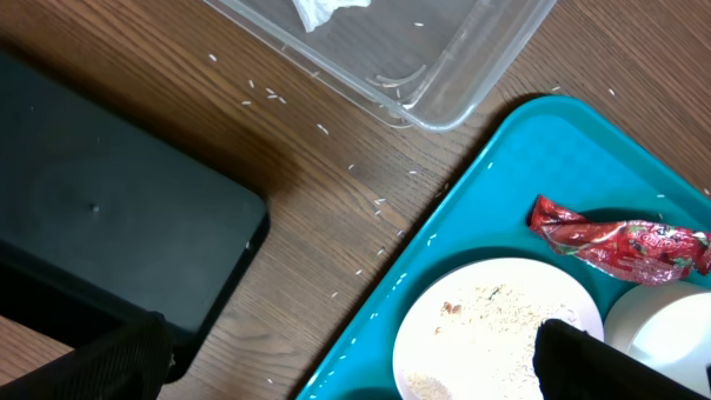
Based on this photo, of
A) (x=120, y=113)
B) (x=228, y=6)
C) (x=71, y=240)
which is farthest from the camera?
(x=71, y=240)

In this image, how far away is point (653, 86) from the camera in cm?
30.6

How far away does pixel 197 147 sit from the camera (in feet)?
1.002

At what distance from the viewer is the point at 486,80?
19.8 centimetres

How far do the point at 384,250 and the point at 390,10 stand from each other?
0.626 feet

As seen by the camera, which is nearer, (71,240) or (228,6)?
(228,6)

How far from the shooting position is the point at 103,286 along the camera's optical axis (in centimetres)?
32.9

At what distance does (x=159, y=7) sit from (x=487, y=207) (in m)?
0.299

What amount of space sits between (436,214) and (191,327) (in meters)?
0.238

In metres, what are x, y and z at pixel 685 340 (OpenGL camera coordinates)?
(0.264, -0.112, -0.303)

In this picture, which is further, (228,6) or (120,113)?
(120,113)

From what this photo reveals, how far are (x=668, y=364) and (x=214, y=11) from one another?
44.9 cm

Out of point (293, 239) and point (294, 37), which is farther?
point (293, 239)

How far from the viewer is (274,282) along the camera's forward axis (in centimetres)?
33.7

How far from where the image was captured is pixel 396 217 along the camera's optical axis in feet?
1.068

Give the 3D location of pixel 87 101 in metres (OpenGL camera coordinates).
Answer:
(-0.206, 0.076, -0.290)

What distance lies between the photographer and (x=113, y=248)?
1.051 ft

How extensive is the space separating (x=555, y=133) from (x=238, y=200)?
0.863ft

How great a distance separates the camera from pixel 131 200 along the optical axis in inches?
12.21

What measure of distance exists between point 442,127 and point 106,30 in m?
0.260

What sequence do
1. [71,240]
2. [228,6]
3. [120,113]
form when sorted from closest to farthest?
1. [228,6]
2. [120,113]
3. [71,240]

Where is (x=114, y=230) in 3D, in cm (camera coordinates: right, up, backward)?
(-20.0, -2.5, -31.6)

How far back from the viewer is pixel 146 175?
1.003ft
